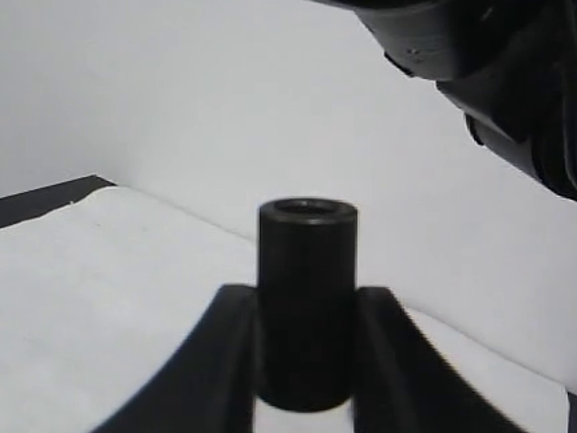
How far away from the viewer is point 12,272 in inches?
25.61

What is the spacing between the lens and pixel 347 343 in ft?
0.368

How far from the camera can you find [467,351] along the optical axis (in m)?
0.748

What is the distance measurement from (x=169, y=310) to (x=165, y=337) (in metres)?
0.049

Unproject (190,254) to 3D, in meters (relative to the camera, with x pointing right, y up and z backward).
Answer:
(-0.115, -0.044, -0.788)

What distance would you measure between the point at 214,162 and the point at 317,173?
0.140 meters

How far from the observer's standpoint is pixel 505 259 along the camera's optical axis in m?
0.714

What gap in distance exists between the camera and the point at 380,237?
76.8cm

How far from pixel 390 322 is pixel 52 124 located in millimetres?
900

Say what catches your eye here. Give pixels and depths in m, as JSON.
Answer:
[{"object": "black cylindrical metal sleeve", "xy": [307, 255], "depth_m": 0.106}]

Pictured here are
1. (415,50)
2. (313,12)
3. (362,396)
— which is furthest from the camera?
(313,12)

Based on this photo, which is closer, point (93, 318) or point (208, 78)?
point (93, 318)

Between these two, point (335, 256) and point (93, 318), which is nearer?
point (335, 256)

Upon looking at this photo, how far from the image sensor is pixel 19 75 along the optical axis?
36.21 inches

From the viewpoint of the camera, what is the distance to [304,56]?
737mm

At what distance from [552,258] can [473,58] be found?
1.690 ft

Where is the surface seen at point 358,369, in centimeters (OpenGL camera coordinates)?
(1.1, -2.4, -10.9)

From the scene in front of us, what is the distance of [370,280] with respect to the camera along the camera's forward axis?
0.792 metres
